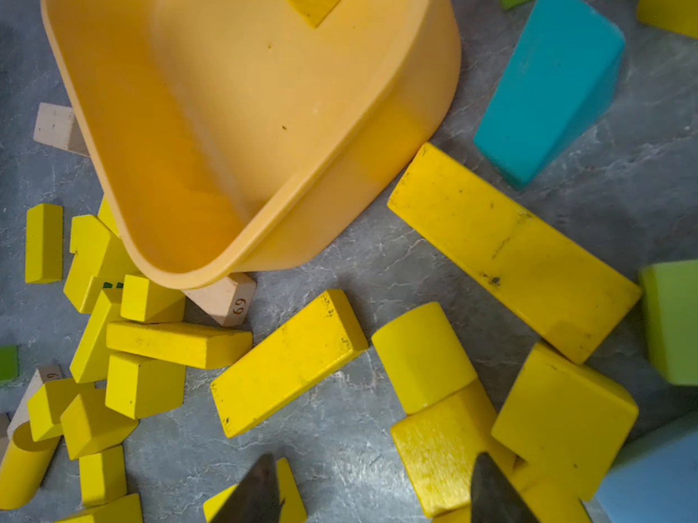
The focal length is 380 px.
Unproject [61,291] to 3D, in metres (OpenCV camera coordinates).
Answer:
(-0.243, 0.024, 0.334)

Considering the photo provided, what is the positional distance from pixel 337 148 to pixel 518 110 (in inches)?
2.67

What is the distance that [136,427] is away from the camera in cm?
26.1

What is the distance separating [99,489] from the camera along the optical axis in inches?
10.04

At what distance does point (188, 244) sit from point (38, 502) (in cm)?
31.3

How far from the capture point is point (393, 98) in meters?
0.12

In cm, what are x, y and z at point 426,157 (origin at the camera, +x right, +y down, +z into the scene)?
(3.1, -3.9, 14.8)

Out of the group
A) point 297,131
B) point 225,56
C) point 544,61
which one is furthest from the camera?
point 225,56

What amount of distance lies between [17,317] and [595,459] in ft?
1.54

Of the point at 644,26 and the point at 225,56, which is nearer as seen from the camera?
the point at 644,26

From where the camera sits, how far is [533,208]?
0.14m

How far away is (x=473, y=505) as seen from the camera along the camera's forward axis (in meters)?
0.09

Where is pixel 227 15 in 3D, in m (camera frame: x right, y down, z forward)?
(-0.073, -0.140, 0.236)

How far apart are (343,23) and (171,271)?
13.9cm

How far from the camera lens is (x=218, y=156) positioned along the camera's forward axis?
229mm

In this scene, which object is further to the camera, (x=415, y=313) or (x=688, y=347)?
(x=415, y=313)

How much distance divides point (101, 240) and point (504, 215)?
23.9cm

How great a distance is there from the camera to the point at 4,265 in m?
0.40

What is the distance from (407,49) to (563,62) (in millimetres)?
50

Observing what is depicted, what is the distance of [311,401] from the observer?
0.618 ft

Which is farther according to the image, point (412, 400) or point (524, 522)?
point (412, 400)

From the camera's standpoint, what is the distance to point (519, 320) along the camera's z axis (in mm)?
140

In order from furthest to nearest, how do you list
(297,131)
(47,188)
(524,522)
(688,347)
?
(47,188) → (297,131) → (688,347) → (524,522)
